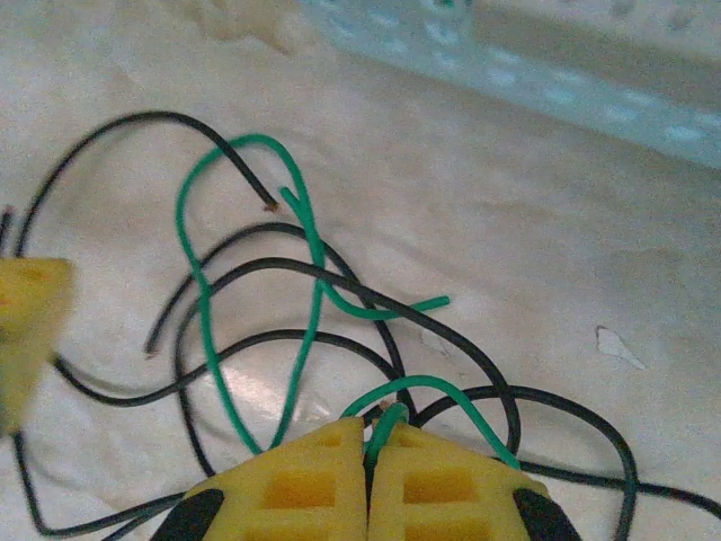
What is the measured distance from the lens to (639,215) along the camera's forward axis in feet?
0.410

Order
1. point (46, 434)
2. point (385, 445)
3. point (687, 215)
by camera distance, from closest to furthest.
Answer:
point (385, 445) → point (687, 215) → point (46, 434)

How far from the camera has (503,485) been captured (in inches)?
2.55

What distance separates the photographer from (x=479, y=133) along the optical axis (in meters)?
0.135

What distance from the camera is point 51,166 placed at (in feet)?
0.569

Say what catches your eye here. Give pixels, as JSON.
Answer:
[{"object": "green cable", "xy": [205, 310]}]

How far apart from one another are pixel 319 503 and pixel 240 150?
120mm

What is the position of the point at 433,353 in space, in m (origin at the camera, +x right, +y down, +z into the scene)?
(0.023, 0.025, 0.140)

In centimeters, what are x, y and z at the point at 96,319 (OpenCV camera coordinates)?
(-10.2, 1.7, 17.0)

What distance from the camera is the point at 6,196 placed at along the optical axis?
17.9cm

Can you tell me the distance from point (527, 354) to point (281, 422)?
8.4 centimetres

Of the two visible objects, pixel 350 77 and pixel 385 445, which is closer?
pixel 385 445

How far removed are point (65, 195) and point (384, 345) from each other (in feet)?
0.452

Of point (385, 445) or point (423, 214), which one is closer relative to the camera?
point (385, 445)

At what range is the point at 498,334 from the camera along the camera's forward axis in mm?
135

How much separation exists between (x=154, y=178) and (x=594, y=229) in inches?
5.88

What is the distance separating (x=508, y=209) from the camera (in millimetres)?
134

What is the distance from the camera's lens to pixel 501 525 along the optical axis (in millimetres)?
56
